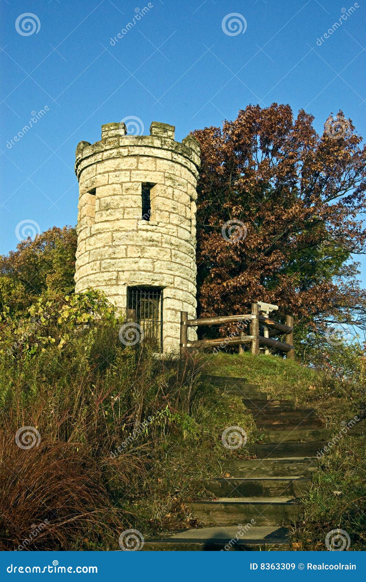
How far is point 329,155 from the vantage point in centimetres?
1827

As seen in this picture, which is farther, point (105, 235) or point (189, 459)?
point (105, 235)

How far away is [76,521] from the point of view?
4.79m

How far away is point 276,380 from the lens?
33.7 ft

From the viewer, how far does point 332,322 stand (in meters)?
18.9

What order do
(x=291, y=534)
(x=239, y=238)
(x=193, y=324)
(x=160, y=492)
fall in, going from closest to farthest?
(x=291, y=534), (x=160, y=492), (x=193, y=324), (x=239, y=238)

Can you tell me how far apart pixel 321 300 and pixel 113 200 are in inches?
289

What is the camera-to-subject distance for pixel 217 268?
1667cm

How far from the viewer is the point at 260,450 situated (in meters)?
7.27

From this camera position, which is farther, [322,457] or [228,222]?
[228,222]

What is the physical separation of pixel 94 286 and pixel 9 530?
9.14 m

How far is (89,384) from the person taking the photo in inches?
260

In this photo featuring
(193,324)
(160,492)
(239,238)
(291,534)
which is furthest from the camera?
(239,238)

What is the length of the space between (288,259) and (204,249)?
9.96 feet

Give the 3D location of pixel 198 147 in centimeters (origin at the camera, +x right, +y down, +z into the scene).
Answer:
(43, -392, 1529)

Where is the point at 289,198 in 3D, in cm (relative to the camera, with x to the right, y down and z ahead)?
(342, -297, 1800)

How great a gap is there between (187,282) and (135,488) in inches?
339

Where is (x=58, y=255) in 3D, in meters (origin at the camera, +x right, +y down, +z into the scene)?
(-4.52, -1.30, 20.28)

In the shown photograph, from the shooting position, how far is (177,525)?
537cm

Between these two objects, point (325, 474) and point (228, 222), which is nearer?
point (325, 474)

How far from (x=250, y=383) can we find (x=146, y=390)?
3657 mm

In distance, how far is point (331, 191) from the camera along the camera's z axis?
19.1m

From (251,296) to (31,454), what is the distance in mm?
11631
